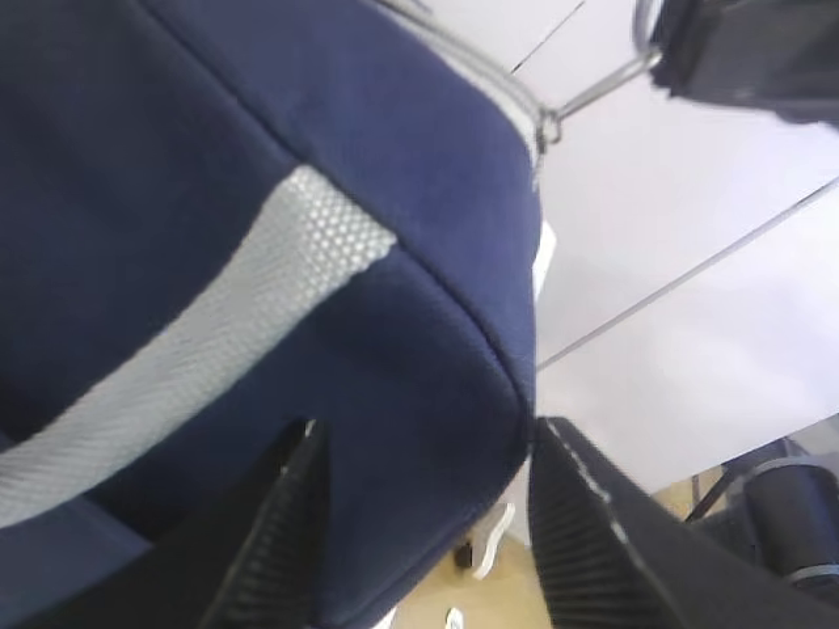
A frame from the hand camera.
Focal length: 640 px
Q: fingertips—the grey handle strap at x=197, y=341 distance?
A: 5 cm
